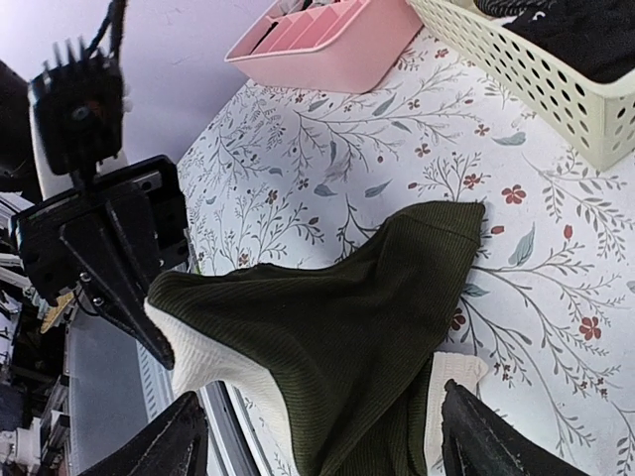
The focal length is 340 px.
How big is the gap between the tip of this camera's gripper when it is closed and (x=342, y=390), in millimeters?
66

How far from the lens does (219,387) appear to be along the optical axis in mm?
307

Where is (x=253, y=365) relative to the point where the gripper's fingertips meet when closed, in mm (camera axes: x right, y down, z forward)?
(-28, 0, 34)

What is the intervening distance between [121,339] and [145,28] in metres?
0.582

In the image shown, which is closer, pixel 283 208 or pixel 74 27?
pixel 283 208

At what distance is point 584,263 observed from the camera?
0.160 meters

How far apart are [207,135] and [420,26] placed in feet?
1.407

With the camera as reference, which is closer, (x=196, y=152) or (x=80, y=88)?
(x=80, y=88)

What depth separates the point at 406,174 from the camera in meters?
0.276

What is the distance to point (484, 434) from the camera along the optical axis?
0.214 feet

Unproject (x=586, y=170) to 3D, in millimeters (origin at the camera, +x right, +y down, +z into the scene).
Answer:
(182, -45, 177)

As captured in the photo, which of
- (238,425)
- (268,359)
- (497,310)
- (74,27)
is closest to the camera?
(268,359)

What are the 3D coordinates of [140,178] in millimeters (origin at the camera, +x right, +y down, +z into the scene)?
(-97, -32, 165)

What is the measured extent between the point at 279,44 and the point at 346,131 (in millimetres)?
207

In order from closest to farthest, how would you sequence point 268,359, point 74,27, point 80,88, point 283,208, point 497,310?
1. point 80,88
2. point 268,359
3. point 497,310
4. point 283,208
5. point 74,27

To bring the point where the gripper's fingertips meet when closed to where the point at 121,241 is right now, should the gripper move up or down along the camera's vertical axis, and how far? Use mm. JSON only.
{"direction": "up", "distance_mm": 50}

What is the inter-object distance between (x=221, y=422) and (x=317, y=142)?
1.028 feet

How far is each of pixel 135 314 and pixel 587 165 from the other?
0.909 ft

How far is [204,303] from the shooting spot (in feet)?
0.413

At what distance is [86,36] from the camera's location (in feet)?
1.519

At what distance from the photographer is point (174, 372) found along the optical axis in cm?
12.4

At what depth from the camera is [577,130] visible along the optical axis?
6.41 inches

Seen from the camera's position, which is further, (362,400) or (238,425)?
(238,425)

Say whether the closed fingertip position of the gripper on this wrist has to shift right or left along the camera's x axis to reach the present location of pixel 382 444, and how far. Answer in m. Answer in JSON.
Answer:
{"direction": "right", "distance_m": 0.033}

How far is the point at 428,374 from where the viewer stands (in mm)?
170

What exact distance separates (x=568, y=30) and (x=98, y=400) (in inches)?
30.49

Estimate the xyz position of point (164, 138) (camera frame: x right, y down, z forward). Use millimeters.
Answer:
(-340, -214, 670)
